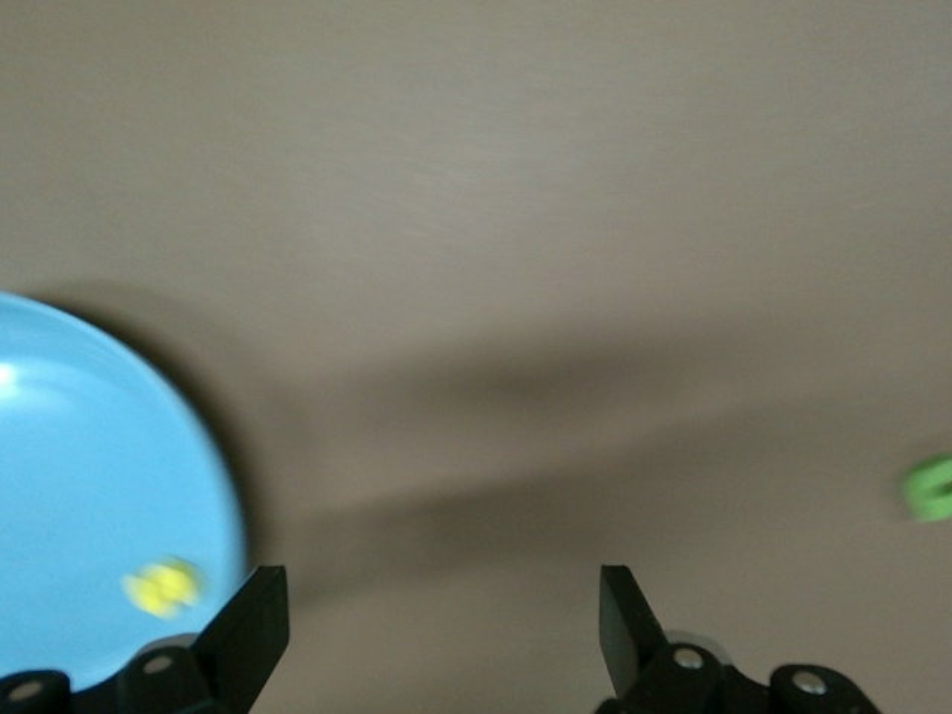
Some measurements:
To be level with the blue plate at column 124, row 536, the gripper must still advance 0.081 m.
To be in line with the blue plate, the fingertips should slide 0.144 m left.
